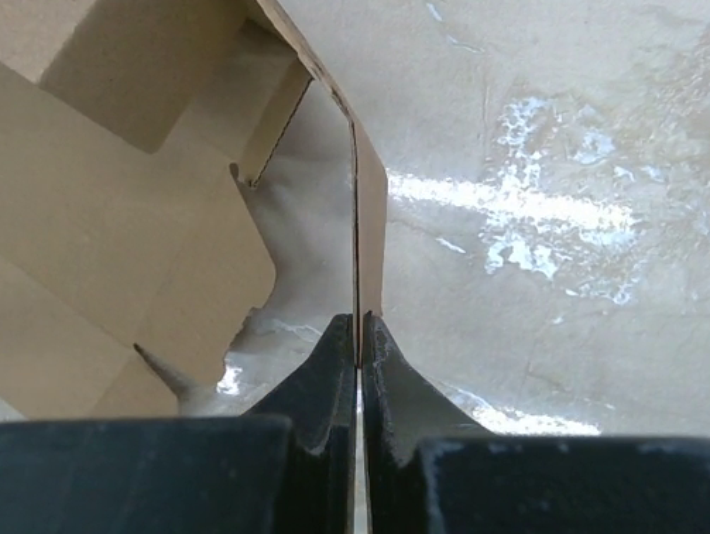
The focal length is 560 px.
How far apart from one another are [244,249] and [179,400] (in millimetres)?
77

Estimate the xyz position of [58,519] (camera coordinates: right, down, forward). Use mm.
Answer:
(-16, 14, 31)

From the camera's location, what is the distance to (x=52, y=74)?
0.108m

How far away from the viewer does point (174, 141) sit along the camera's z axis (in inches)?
8.47

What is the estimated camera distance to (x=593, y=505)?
3.1cm

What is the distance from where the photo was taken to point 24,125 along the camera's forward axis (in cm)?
22.2

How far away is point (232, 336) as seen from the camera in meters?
0.229

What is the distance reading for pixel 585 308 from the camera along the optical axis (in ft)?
0.755

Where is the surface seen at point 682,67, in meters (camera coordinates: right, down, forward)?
(0.135, -0.083, 0.224)

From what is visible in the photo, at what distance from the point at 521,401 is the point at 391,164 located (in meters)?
0.114

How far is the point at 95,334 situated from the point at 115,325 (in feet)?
0.034

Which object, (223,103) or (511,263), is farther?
(511,263)

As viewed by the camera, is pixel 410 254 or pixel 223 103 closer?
pixel 223 103

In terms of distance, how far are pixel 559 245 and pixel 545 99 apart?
61 millimetres

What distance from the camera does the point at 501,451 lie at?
3.3cm

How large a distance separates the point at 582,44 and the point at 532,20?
23 millimetres

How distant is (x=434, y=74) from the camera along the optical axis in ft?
0.762

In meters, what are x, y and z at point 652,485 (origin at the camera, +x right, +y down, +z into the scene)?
(0.017, 0.012, 0.031)

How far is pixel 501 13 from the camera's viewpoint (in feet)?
0.752

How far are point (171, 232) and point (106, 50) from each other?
4.45 inches
